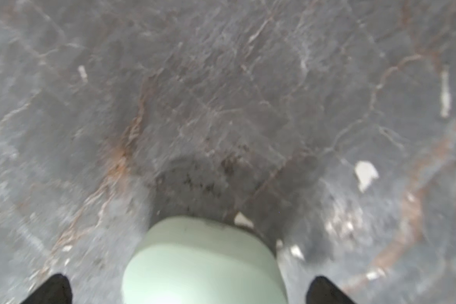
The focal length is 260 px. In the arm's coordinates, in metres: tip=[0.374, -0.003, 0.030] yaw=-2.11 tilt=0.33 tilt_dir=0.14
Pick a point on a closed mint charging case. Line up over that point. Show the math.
Closed mint charging case: at (204, 289)
Going straight down, the gripper lands at: (188, 287)
Gap right in the picture ≈ 0.006 m
Gap up in the picture ≈ 0.005 m
Picture right, in the arm's axes = (cos(yaw), sin(yaw)) = (cos(-2.11), sin(-2.11)) = (-0.513, -0.858)
Picture up, in the arm's axes = (-sin(yaw), cos(yaw)) = (0.858, -0.513)
Move = gap right × picture right + gap up × picture up = 0.006 × (-0.513, -0.858) + 0.005 × (0.858, -0.513) = (0.001, -0.008) m
Goal = tip + move = (0.374, -0.003) + (0.001, -0.008) = (0.375, -0.011) m
Distance to move = √(0.001² + (-0.008)²) = 0.008 m
Lined up to begin with (within 0.02 m)? 0.008 < 0.02, so yes
